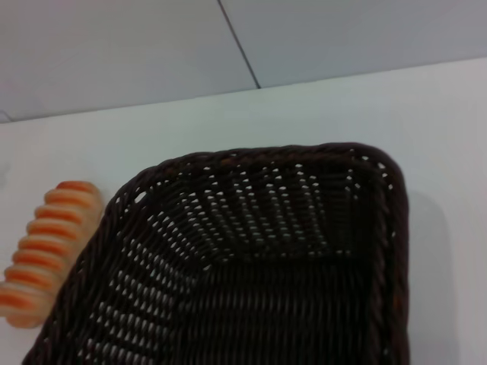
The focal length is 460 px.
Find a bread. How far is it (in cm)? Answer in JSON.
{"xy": [46, 251], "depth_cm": 39.6}
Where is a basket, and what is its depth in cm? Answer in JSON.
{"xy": [265, 265], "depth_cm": 37.2}
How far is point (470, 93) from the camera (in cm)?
40.8
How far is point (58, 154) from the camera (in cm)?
56.8
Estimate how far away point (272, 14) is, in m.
0.422
